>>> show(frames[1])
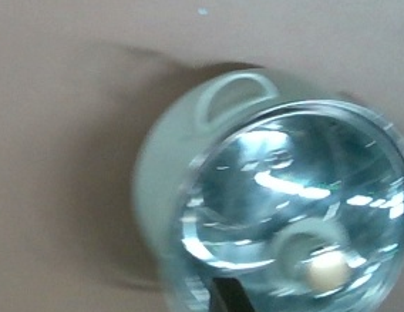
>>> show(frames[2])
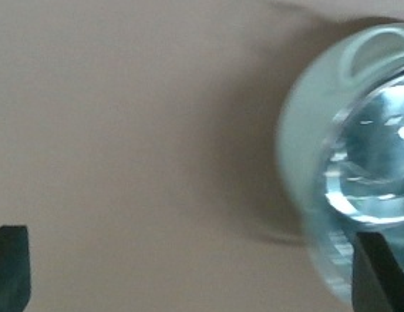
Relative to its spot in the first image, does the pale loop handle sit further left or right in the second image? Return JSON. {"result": "right"}
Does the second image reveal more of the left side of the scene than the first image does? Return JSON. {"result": "yes"}
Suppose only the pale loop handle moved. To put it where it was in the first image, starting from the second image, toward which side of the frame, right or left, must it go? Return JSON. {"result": "left"}
